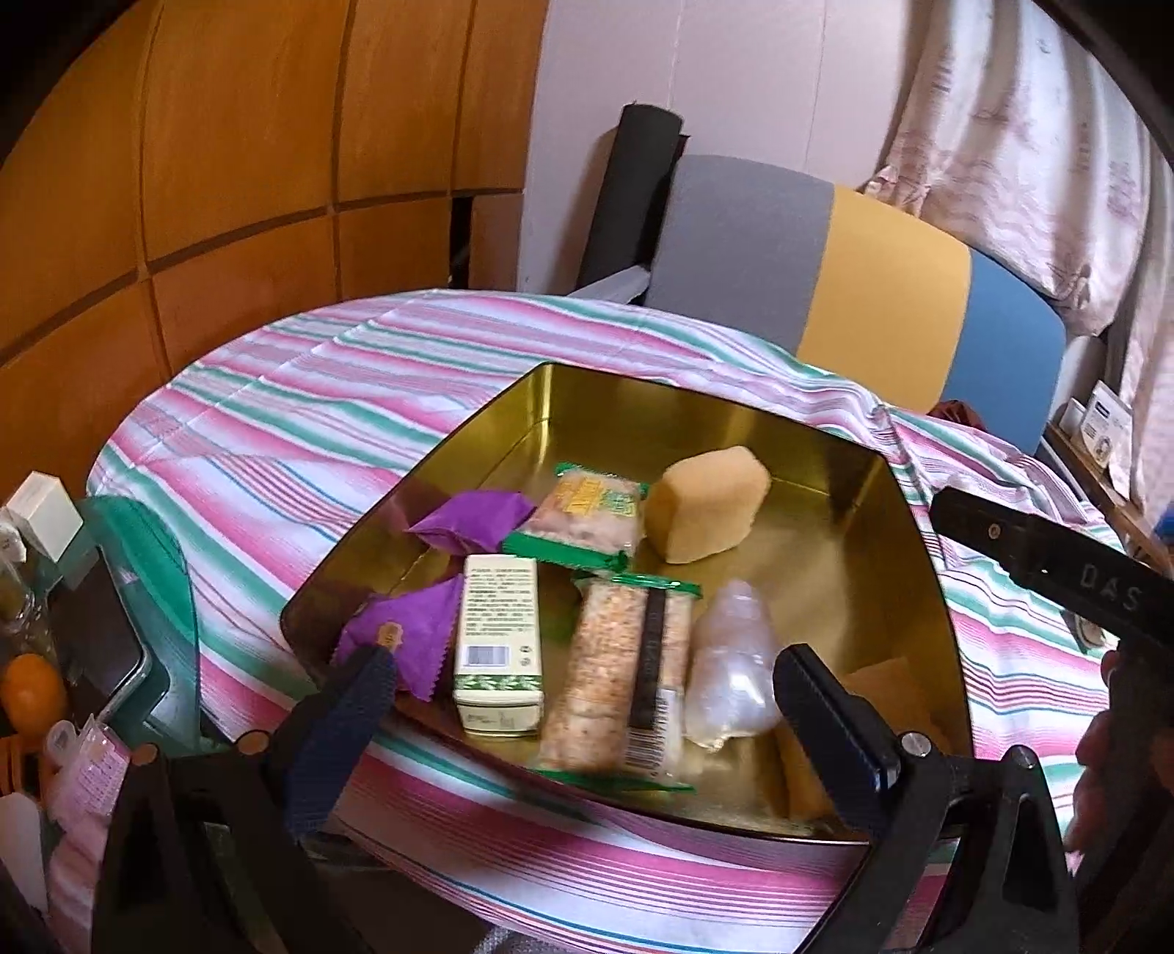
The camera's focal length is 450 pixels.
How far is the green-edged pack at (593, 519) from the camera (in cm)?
22.1
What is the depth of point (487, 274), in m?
1.14
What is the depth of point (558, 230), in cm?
120.0
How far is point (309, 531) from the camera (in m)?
0.23
